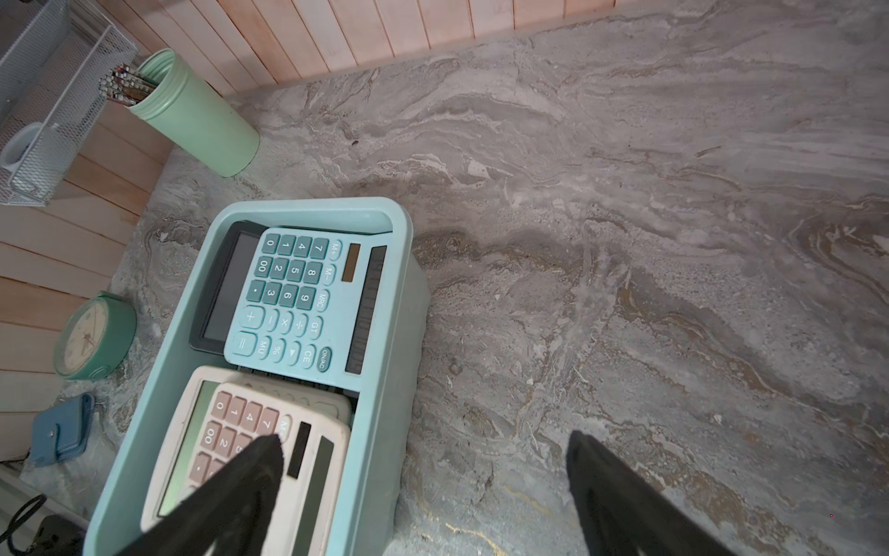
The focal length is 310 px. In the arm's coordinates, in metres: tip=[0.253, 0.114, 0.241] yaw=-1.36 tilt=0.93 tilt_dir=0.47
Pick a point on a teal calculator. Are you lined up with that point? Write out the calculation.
Teal calculator: pixel (292, 297)
Where the gripper would land, going straight down: (507, 433)
Error right in the image ≈ -0.157 m
Error up in the image ≈ 0.099 m
Image right, in the arm's axes = (cos(yaw), sin(yaw)) = (cos(-1.36), sin(-1.36)) = (0.209, -0.978)
Image up, in the arm's axes = (-sin(yaw), cos(yaw)) = (0.978, 0.209)
Move = error right × image right + error up × image up = -0.157 × (0.209, -0.978) + 0.099 × (0.978, 0.209) = (0.064, 0.174) m
Target = tip + move = (0.253, 0.114) + (0.064, 0.174) = (0.317, 0.288) m
Distance to move = √(0.064² + 0.174²) = 0.185 m
Lined up (within 0.02 m)? 0.185 ≥ 0.02, so no
